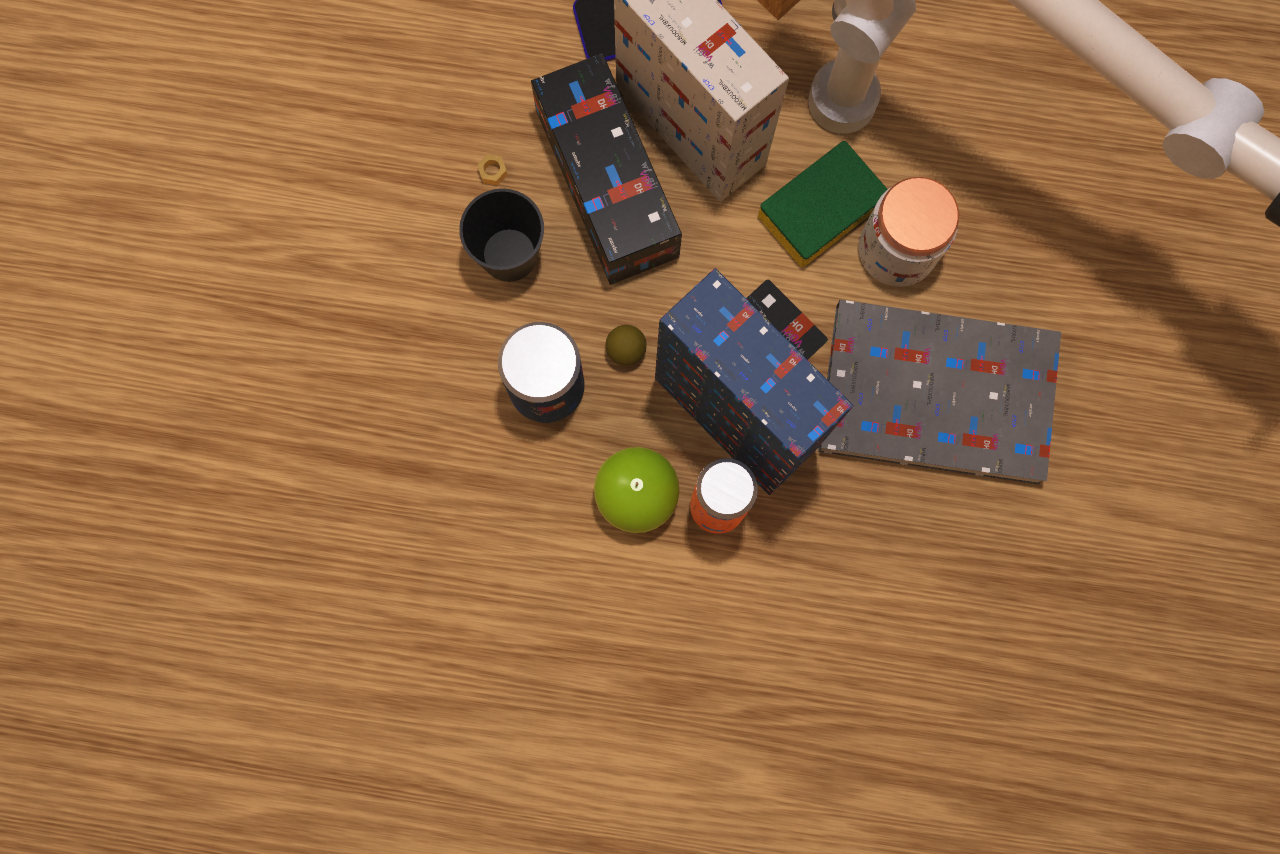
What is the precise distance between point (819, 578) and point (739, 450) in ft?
0.495

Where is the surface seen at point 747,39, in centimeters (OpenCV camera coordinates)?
(9.2, -33.3, 115.3)

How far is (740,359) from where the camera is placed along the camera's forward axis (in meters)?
1.077

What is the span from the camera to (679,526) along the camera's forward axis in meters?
1.282

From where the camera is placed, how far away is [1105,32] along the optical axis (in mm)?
1005

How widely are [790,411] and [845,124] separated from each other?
1.290 ft

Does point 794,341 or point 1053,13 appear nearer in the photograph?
point 1053,13

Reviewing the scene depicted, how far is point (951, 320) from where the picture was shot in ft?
4.245

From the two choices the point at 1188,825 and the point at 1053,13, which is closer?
the point at 1053,13

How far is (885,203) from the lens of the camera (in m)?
1.227

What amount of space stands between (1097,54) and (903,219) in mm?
253

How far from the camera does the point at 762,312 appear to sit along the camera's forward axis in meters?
1.318

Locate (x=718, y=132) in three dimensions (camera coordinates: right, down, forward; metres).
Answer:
(0.070, -0.263, 1.196)

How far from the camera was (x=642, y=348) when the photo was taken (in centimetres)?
128.1

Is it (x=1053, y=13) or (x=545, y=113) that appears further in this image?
(x=545, y=113)

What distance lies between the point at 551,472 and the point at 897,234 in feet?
1.292

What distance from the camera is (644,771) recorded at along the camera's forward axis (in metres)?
1.241
